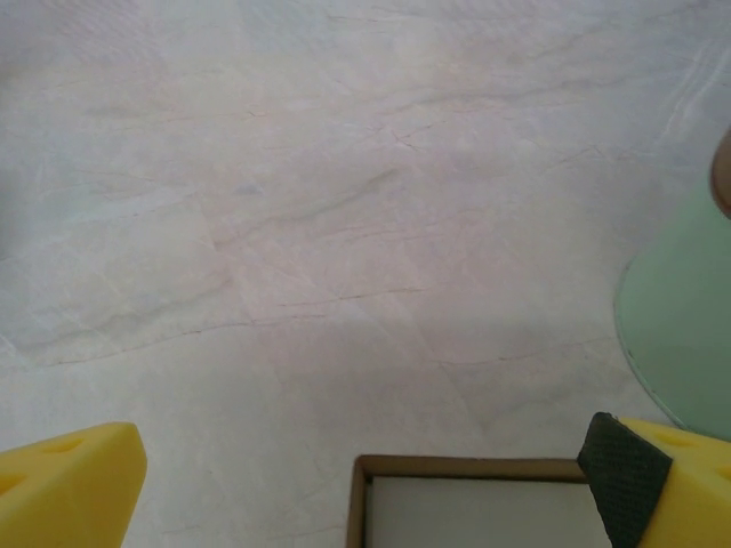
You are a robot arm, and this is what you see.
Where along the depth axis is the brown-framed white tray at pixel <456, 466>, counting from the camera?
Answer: Approx. 14.8 centimeters
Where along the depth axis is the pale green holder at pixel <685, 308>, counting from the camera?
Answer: Approx. 14.0 centimeters
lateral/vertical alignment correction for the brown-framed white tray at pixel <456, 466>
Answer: 3.0 centimeters to the right, 5.0 centimeters down
